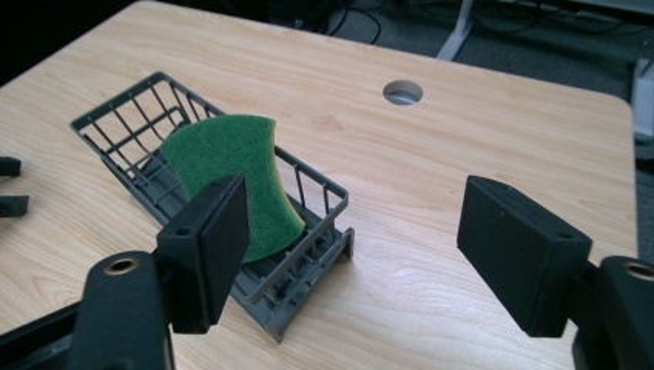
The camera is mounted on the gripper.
**Question:** depth check: the sponge at (x=232, y=147) vs the spot at pixel (x=603, y=213), which is farther
**Answer:** spot at pixel (x=603, y=213)

**Question:** Tell me which of the spot at pixel (x=571, y=204) and the spot at pixel (x=406, y=137) is more distant from the lens.
**Answer:** spot at pixel (x=406, y=137)

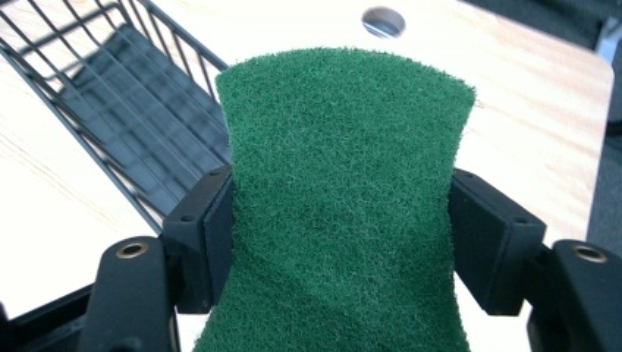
**Question:** depth check: the green scouring sponge at (x=341, y=206) vs the spot at pixel (x=486, y=115), which is farther
**Answer:** spot at pixel (x=486, y=115)

**Question:** Tell me which of the spot at pixel (x=35, y=41) and the spot at pixel (x=424, y=173) is more distant from the lens.
**Answer:** spot at pixel (x=35, y=41)

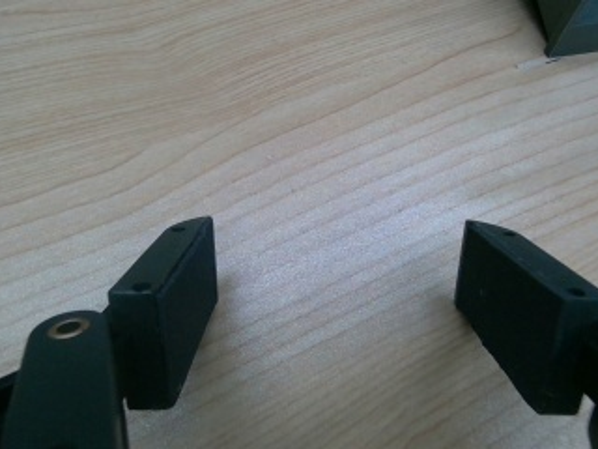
**Question:** depth check: the spot at pixel (x=419, y=358) vs the spot at pixel (x=36, y=68), which is farther
**Answer:** spot at pixel (x=36, y=68)

**Question:** Tell me which of the spot at pixel (x=256, y=171) and the spot at pixel (x=365, y=350) is more distant from the lens.
**Answer:** spot at pixel (x=256, y=171)

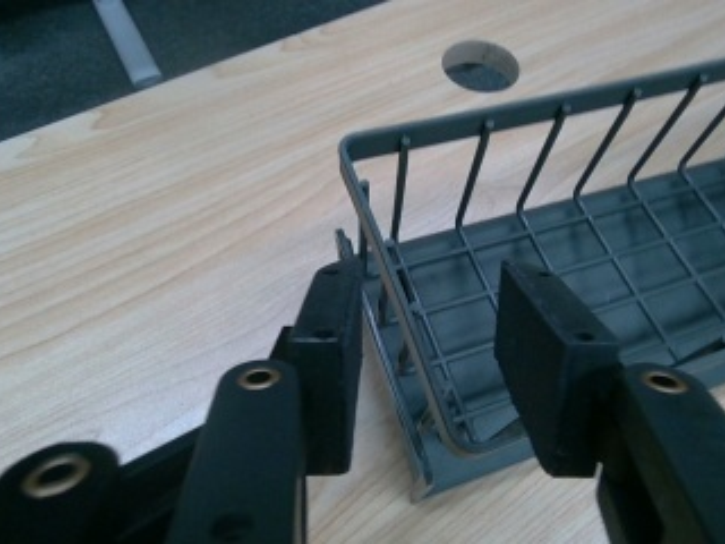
**Question:** depth check: the spot at pixel (x=166, y=143) vs the spot at pixel (x=465, y=320), which is farther
**Answer:** spot at pixel (x=166, y=143)

**Question:** Tell me which of the spot at pixel (x=606, y=166) and the spot at pixel (x=257, y=26) is more distant from the lens.
**Answer:** spot at pixel (x=257, y=26)

